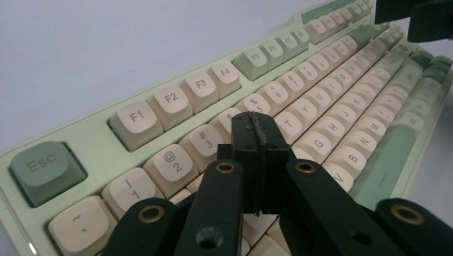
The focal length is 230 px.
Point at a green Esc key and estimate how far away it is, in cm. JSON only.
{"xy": [46, 168], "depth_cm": 8.1}
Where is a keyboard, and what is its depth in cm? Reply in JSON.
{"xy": [349, 85], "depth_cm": 17.3}
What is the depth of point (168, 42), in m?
0.198
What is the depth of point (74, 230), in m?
0.075
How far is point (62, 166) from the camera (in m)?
0.083
